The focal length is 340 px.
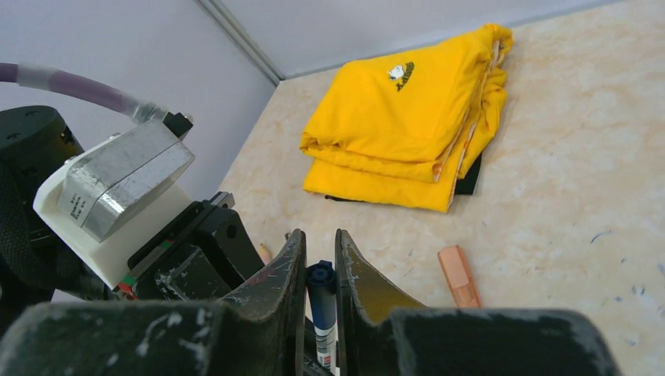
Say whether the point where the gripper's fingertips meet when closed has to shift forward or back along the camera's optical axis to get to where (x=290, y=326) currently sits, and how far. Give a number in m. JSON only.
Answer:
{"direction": "back", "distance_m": 0.080}

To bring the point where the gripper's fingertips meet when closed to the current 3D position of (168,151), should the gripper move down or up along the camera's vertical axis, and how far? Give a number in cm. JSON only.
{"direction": "up", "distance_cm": 3.6}

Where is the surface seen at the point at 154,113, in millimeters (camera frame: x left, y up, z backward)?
(83, 36, -157)

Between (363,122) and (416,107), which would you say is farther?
(363,122)

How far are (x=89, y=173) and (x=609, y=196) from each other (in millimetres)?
413

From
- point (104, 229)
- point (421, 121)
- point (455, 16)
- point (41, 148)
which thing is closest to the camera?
point (104, 229)

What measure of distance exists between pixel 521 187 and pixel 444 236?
0.102m

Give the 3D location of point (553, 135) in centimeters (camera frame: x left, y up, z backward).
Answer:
(-25.8, 6.5, -39.2)

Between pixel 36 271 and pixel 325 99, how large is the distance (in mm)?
458

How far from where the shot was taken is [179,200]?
0.179 m

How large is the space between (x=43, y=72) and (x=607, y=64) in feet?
1.740

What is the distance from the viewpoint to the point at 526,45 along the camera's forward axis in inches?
19.22

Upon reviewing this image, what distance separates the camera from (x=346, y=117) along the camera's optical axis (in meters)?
0.531

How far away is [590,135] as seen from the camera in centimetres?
36.8

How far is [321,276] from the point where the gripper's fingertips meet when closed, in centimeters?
2.3

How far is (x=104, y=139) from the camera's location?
645 mm

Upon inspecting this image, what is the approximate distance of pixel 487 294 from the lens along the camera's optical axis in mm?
342

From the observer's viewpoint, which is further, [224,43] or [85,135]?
[224,43]

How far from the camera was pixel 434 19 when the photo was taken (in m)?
0.609

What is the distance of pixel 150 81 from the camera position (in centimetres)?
70.1

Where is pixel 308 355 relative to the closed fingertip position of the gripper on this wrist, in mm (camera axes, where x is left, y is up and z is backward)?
(9, -71, -38)

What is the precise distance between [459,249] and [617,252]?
0.449 ft

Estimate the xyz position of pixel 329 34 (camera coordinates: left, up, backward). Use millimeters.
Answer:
(7, 338, -734)

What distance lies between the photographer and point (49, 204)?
0.419 ft

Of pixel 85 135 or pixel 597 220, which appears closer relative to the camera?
pixel 597 220

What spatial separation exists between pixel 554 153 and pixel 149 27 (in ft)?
2.502

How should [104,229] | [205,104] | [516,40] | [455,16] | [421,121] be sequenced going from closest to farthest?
1. [104,229]
2. [421,121]
3. [516,40]
4. [455,16]
5. [205,104]
